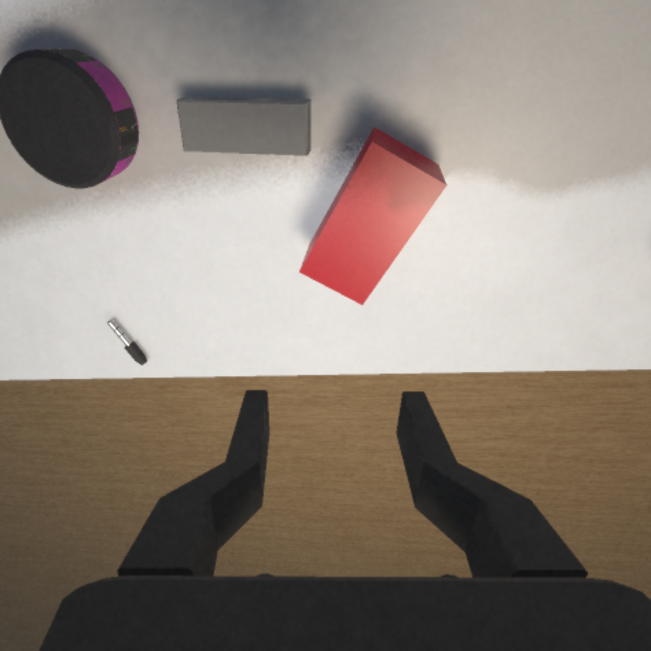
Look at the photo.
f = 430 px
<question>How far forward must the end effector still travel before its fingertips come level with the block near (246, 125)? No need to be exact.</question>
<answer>I'd say 20cm.</answer>
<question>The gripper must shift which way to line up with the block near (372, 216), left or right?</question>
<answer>It's right for the block near (372, 216).</answer>
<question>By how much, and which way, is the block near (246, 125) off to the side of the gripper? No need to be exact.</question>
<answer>5cm to the left or so.</answer>
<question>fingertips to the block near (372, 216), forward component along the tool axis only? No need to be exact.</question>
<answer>16cm more.</answer>
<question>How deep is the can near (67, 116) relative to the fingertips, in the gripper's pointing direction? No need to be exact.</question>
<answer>20cm along the approach axis.</answer>
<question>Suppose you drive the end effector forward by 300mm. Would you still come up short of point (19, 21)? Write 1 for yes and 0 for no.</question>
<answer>0</answer>
